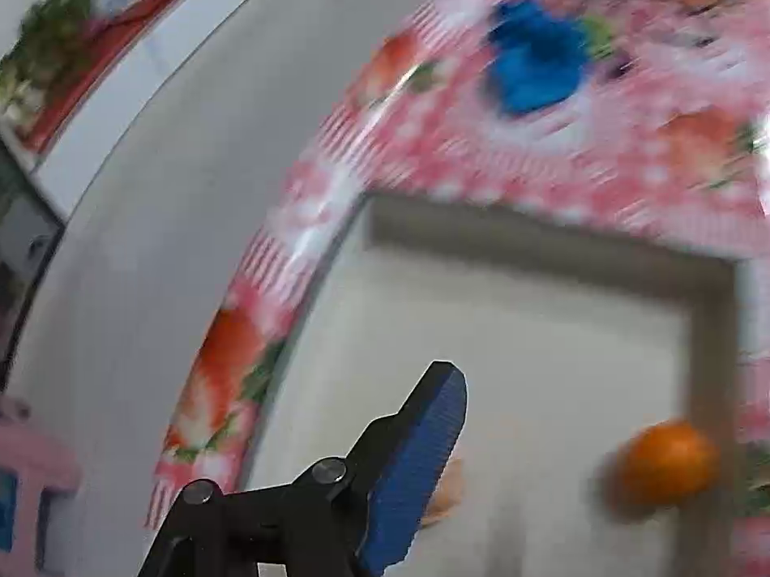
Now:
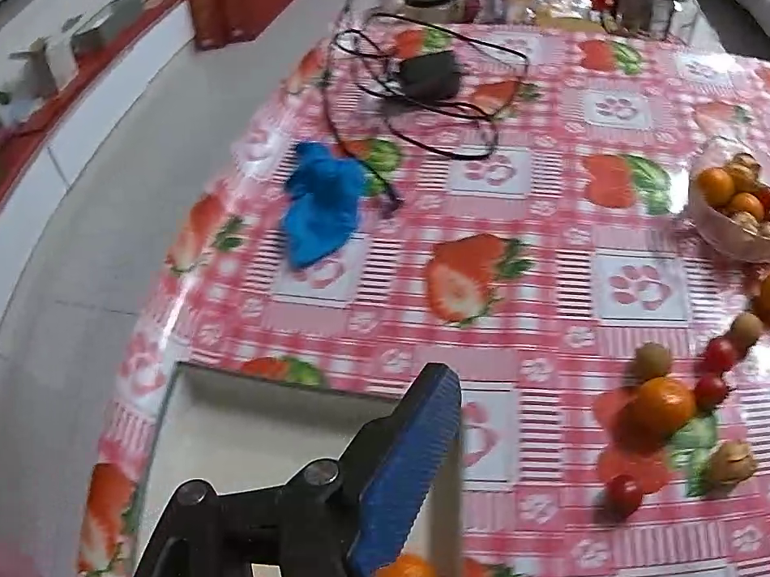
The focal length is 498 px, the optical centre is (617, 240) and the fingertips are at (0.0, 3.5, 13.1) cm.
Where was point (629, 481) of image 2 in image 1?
out of view
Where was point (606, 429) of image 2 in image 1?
out of view
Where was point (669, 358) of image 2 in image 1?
out of view
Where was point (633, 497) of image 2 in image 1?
out of view
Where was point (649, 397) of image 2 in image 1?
out of view
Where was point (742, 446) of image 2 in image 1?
out of view
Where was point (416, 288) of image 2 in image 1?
[653, 148]
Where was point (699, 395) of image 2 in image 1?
out of view
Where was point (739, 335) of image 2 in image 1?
out of view
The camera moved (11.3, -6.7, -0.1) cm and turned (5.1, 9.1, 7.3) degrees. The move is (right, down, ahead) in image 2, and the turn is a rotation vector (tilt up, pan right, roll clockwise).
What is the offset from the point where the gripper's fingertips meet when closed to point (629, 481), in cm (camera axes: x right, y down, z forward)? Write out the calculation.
Same point in image 1: out of view, so can't triangulate
Depth by eye: about 26.2 cm
Right of the camera: about 0.7 cm
Down from the camera: about 13.9 cm
From the fingertips = (right, down, depth) - fingertips = (0.7, 13.9, 26.2) - (0.0, 3.5, 13.1) = (0.7, 10.4, 13.1) cm
Between the fingers? no
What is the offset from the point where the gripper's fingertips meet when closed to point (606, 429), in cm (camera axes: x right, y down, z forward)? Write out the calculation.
Same point in image 1: out of view, so can't triangulate
Depth by eye: about 30.1 cm
Right of the camera: about -0.7 cm
Down from the camera: about 12.1 cm
From the fingertips = (right, down, depth) - fingertips = (-0.7, 12.1, 30.1) - (0.0, 3.5, 13.1) = (-0.7, 8.6, 17.0) cm
Between the fingers? no
